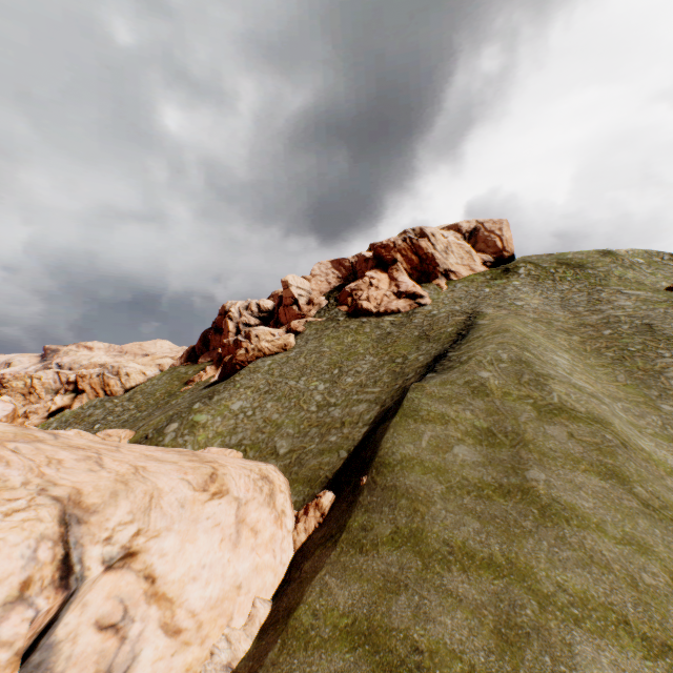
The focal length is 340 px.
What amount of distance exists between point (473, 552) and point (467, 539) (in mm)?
473

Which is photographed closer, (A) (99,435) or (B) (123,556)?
(B) (123,556)

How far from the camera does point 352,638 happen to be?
28.1 feet

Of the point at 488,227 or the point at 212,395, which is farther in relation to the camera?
the point at 488,227

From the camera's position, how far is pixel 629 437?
1530cm

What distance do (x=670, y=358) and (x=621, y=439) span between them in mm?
15011

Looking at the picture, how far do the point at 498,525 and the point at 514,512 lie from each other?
857 mm

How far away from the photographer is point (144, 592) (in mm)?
8992

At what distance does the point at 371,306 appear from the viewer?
5122 centimetres

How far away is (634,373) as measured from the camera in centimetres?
2339

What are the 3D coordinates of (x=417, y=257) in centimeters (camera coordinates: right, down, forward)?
(1378, -1343, 5691)

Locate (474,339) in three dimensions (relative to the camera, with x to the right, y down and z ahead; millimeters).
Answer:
(11500, 219, 27984)

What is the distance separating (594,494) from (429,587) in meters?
7.41

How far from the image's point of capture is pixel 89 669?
7645 mm

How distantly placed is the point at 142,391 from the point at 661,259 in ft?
285

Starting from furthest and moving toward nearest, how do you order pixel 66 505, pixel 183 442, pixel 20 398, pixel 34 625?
pixel 20 398, pixel 183 442, pixel 66 505, pixel 34 625

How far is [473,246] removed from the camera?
61.7 metres

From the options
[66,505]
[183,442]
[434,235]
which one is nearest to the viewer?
[66,505]

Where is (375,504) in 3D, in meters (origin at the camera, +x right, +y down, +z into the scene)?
(1.54, 6.54, 13.12)

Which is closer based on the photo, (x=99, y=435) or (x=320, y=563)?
(x=320, y=563)

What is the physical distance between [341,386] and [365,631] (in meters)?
25.6

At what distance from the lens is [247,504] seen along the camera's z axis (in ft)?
43.7

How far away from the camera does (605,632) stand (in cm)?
800
